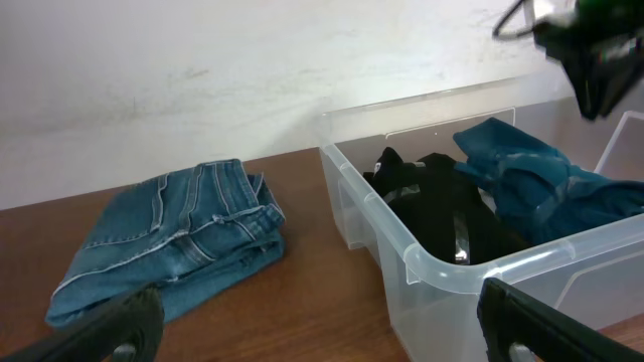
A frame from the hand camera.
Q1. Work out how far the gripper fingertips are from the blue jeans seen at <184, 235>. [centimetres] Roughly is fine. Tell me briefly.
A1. Around 25 centimetres, I'd say.

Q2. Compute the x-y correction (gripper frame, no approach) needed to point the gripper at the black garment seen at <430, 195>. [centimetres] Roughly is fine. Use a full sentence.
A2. The gripper should go 11 centimetres to the right and 8 centimetres down.

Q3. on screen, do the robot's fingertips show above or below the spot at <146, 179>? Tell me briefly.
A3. In the image, the robot's fingertips are below the spot at <146, 179>.

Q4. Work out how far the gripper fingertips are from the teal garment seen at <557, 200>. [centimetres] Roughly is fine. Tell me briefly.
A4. Around 28 centimetres, I'd say.

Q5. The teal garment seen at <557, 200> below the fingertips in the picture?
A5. No.

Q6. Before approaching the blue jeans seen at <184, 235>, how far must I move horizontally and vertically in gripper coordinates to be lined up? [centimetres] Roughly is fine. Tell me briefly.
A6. Move 13 centimetres to the left and 11 centimetres down.

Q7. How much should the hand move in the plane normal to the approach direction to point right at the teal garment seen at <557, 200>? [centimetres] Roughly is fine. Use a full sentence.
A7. Move the gripper 21 centimetres to the right and 7 centimetres down.

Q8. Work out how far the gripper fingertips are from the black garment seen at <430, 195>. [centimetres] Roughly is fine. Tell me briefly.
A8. Around 25 centimetres, I'd say.

